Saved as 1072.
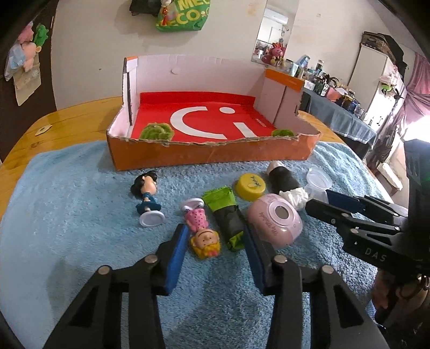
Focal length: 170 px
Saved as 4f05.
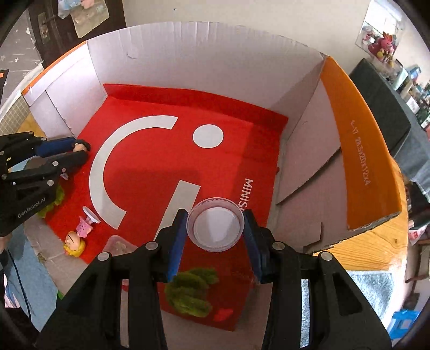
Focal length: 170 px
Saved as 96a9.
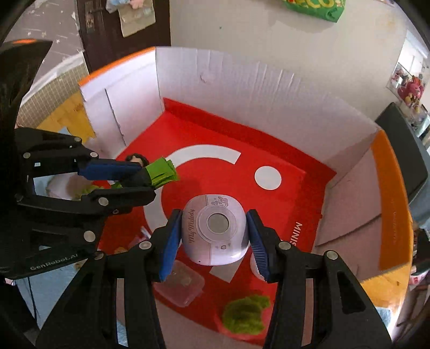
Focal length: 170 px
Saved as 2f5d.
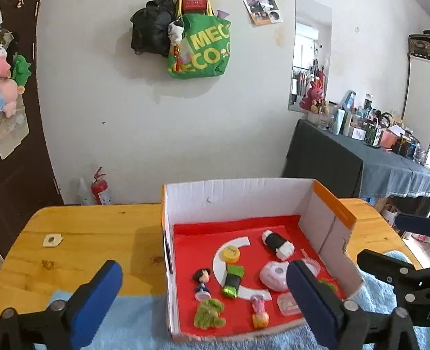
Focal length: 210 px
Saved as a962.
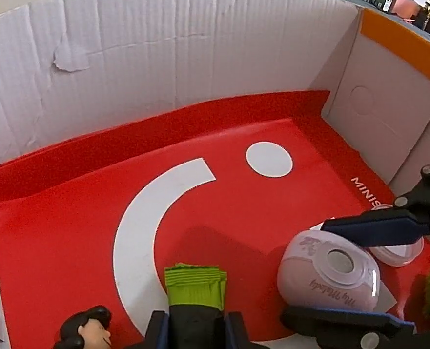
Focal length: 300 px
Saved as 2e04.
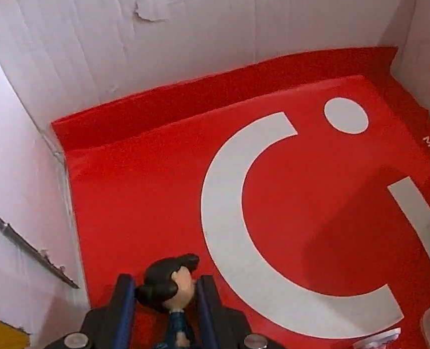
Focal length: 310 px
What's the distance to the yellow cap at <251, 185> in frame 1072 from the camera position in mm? 162
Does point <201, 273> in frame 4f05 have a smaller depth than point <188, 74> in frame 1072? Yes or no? yes
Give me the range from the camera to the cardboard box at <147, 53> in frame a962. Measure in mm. 146
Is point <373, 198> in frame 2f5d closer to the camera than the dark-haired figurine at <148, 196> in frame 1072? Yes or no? no
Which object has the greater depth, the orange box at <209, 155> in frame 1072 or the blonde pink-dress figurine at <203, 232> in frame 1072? orange box
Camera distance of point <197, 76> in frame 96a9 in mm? 159
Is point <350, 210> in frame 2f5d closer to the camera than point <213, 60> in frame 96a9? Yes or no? no
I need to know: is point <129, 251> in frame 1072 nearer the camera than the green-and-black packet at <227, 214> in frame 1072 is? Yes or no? yes
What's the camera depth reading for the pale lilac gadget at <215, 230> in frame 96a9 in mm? 100
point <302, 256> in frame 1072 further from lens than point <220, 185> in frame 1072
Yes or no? no
